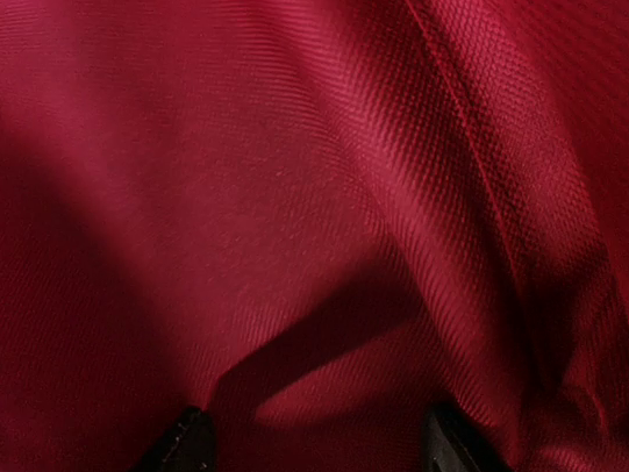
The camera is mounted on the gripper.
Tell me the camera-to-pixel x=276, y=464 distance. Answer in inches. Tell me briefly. About 3.7 in.
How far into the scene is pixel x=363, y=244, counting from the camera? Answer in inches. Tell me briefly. 3.4 in, roughly.
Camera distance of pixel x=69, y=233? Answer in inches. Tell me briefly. Depth: 3.7 in.
